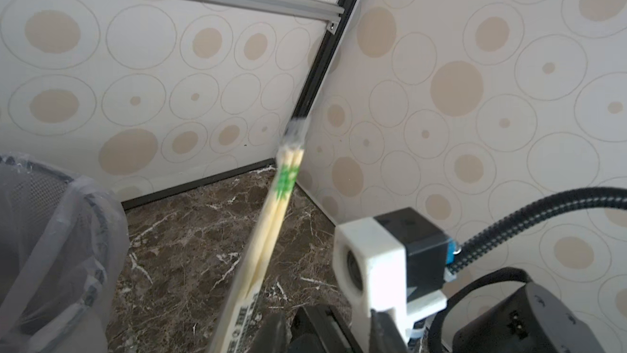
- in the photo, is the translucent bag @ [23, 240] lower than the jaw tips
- no
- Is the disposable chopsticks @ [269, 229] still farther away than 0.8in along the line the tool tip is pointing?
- yes
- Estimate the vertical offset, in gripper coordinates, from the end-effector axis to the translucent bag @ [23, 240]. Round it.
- down 6in
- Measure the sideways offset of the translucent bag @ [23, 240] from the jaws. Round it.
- left 13in
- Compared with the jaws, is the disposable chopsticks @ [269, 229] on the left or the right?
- left
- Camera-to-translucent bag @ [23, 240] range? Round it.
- around 14in
